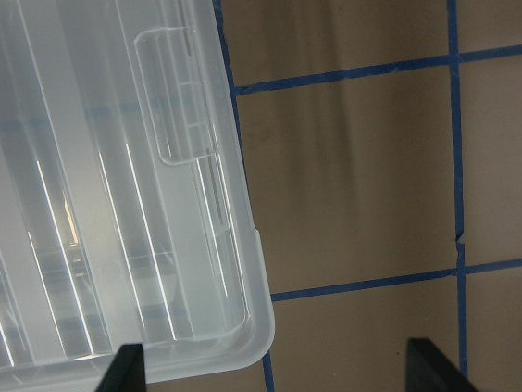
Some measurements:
how far left right up down to get on the blue tape grid at (453, 58)
A. 0.21 metres right / 0.17 metres down
B. 0.21 metres left / 0.17 metres down
C. 0.21 metres left / 0.17 metres up
D. 0.21 metres right / 0.17 metres up
D
Along the approach axis only, how far from the fingertips to the blue tape grid at (453, 58)?
A. 0.31 metres
B. 0.10 metres
C. 0.18 metres
A
